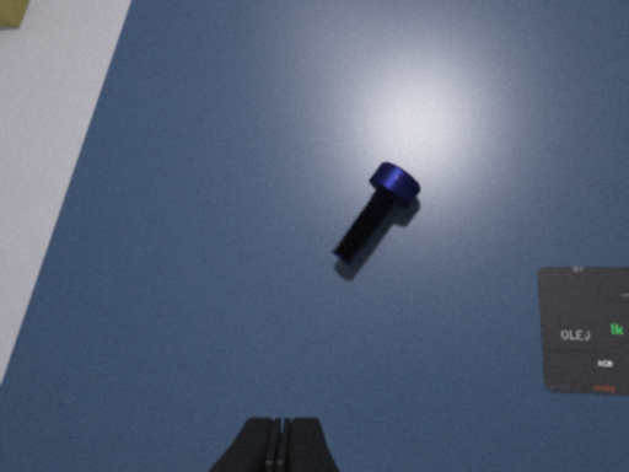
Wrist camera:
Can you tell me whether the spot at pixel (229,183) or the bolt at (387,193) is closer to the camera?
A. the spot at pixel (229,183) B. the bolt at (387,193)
B. the bolt at (387,193)
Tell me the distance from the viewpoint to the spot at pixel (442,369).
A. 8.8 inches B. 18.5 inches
A. 8.8 inches
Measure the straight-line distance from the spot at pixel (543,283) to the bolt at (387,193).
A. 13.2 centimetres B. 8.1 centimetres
B. 8.1 centimetres
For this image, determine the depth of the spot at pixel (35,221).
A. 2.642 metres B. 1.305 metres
B. 1.305 metres
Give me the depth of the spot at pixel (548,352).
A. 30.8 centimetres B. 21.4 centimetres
B. 21.4 centimetres
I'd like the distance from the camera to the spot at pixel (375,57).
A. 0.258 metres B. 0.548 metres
A. 0.258 metres
